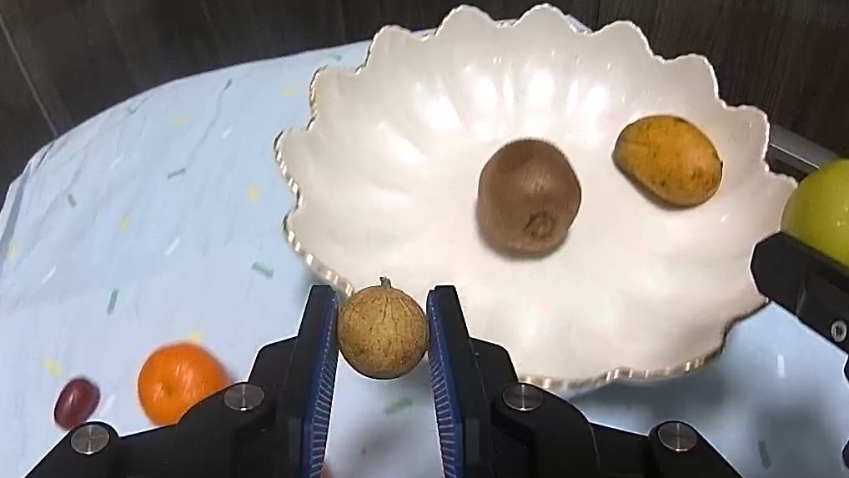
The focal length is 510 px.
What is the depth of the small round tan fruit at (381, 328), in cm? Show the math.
Actual span ≈ 2.2 cm
Opposite edges: (360, 289), (405, 373)
Apparent span = √((405 − 360)² + (373 − 289)²) = 95 px
Distance from the camera = focal length × actual span ÷ apparent span = 510 × 2.2 ÷ 95 = 11.8 cm
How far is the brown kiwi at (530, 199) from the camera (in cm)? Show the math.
Actual span ≈ 5.4 cm
Opposite edges: (478, 193), (580, 205)
Apparent span = √((580 − 478)² + (205 − 193)²) = 103 px
Distance from the camera = focal length × actual span ÷ apparent span = 510 × 5.4 ÷ 103 = 26.7 cm
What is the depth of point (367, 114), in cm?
33.1
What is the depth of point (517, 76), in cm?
36.3
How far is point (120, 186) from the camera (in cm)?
35.6
